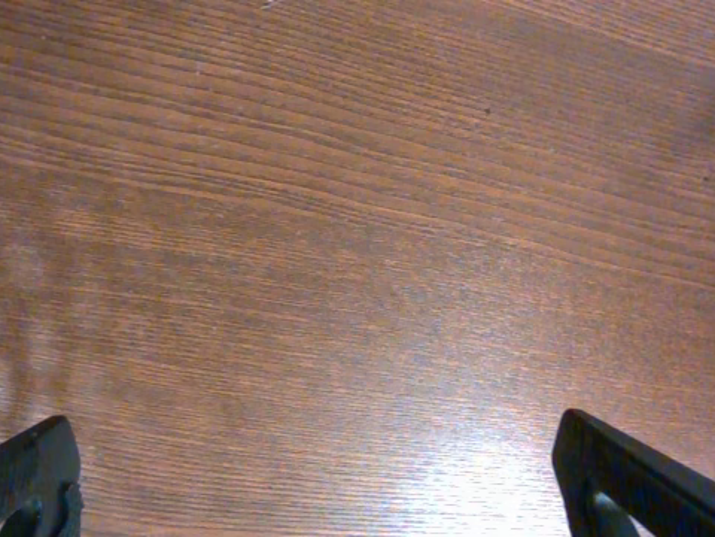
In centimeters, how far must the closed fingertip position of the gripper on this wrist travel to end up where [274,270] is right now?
11.3

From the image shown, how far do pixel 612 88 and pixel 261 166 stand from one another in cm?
16.5

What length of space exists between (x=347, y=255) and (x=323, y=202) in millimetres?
25

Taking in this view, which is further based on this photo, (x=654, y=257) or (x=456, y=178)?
(x=654, y=257)

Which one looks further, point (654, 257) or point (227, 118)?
point (654, 257)

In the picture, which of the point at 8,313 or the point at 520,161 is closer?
the point at 8,313

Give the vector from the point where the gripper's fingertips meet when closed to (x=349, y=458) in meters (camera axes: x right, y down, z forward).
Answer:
(0.004, 0.051, 0.122)

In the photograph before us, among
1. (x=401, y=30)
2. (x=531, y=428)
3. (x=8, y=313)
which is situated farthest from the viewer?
(x=531, y=428)

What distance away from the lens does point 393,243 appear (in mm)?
212

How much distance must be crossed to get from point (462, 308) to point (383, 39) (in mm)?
120

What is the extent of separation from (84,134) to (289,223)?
0.086m

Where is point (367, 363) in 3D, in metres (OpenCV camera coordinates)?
(0.004, 0.042, 0.214)

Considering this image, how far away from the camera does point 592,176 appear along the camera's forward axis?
23.2 centimetres

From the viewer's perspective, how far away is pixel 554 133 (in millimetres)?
225

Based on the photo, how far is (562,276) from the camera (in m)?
0.234

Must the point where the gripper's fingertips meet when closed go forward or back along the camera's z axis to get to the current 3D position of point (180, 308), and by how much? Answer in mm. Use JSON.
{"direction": "forward", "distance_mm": 97}

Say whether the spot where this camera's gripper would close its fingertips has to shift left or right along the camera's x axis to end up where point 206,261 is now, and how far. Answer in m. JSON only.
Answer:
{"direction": "left", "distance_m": 0.053}

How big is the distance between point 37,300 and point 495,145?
0.200 metres

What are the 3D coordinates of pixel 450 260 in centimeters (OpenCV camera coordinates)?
(4.1, -0.4, 21.9)

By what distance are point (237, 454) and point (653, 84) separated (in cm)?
25.4

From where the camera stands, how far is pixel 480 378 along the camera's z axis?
0.228 meters

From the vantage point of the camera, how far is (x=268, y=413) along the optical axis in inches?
8.09

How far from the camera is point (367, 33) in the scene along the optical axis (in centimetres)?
20.0

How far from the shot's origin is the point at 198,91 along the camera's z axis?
185mm

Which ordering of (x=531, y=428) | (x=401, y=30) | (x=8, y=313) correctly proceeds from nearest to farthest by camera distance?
(x=8, y=313), (x=401, y=30), (x=531, y=428)

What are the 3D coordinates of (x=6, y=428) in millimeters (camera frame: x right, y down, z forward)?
(-139, 63, 180)

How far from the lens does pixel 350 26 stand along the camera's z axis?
7.78 inches
